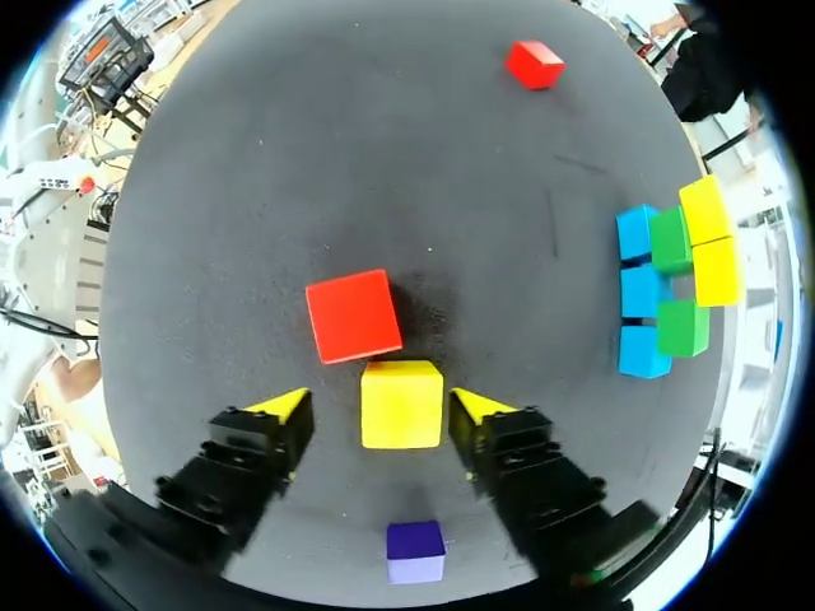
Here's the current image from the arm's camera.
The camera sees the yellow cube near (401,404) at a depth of 4 inches.
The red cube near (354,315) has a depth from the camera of 4 inches.
